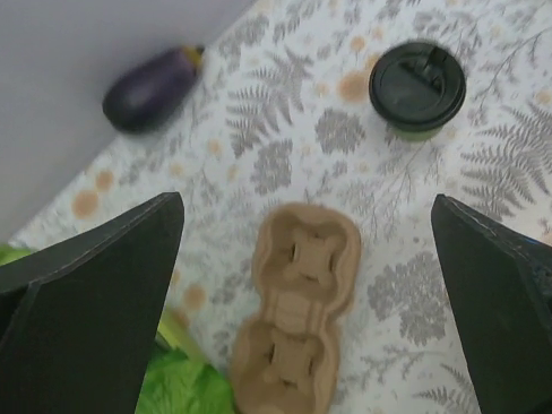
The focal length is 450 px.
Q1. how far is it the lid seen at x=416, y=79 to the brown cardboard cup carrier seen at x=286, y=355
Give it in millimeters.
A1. 314 mm

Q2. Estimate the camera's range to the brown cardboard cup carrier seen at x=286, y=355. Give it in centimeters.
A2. 46.7 cm

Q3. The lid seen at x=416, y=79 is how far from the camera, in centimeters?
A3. 41.3 cm

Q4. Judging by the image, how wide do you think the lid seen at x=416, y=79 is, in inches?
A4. 3.4 in

